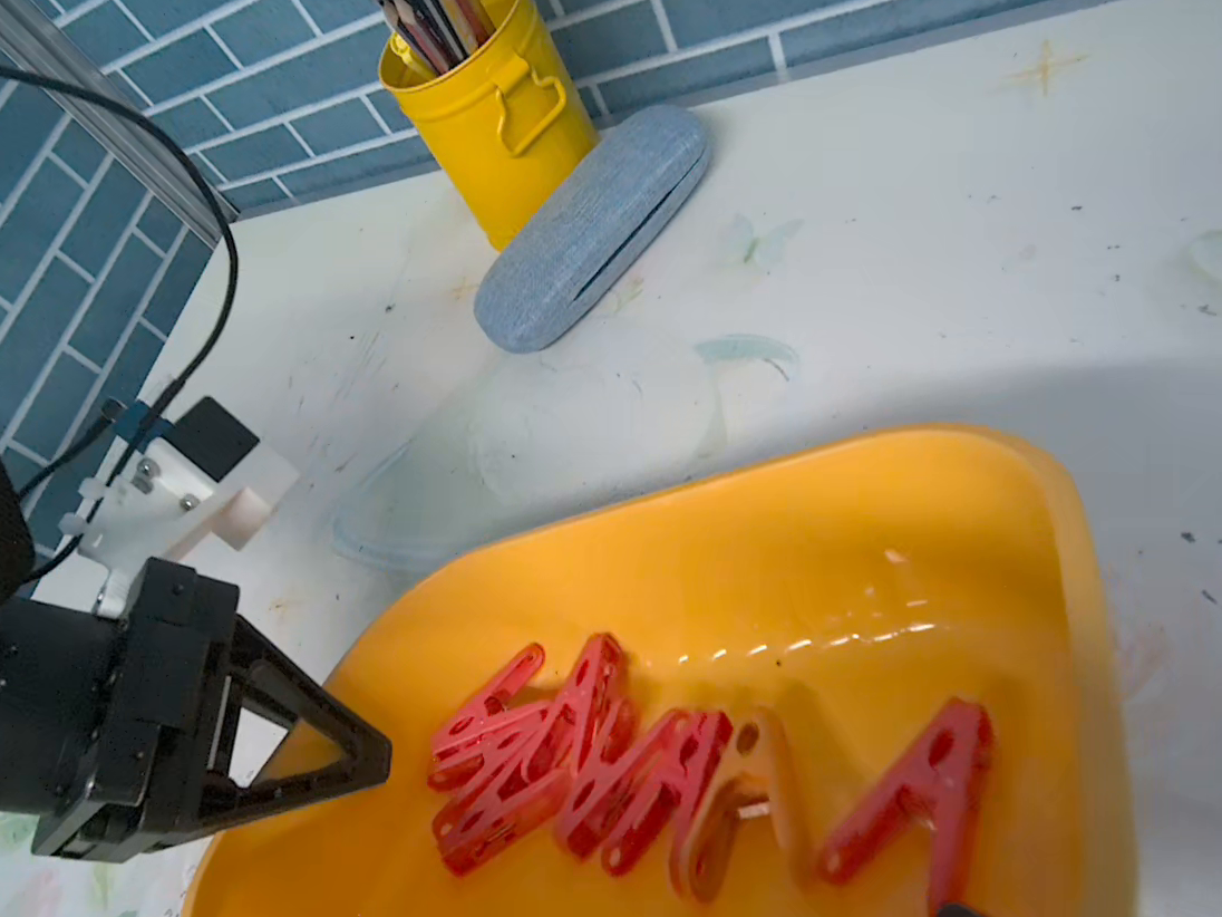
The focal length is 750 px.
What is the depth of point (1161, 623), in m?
0.245
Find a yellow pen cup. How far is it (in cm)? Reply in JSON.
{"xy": [496, 122], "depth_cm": 40.3}
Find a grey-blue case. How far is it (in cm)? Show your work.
Location: (592, 238)
Endpoints: (496, 345), (691, 111)
Span in pixels = sqrt((691 - 496)**2 + (345 - 111)**2) = 305 px
Physical span ~ 16.0 cm
Depth = focal length * physical span / span in pixels = 750 * 16.0 / 305 = 39.3 cm
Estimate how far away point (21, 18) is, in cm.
59.5
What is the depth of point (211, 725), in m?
0.216
